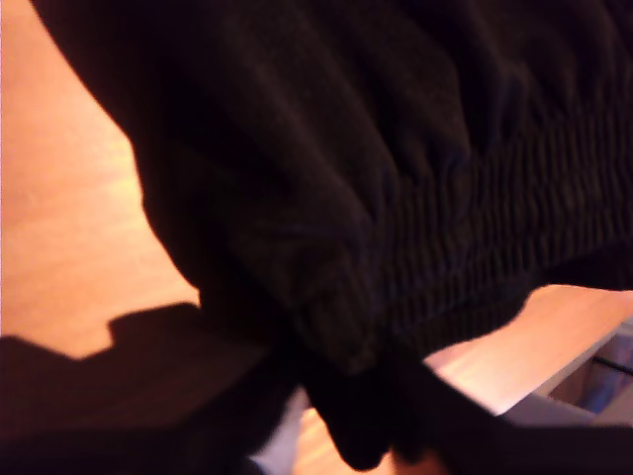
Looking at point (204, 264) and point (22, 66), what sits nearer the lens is point (22, 66).
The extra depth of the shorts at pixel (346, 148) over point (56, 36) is 2.4 cm.
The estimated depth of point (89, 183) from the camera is 10.1 cm.
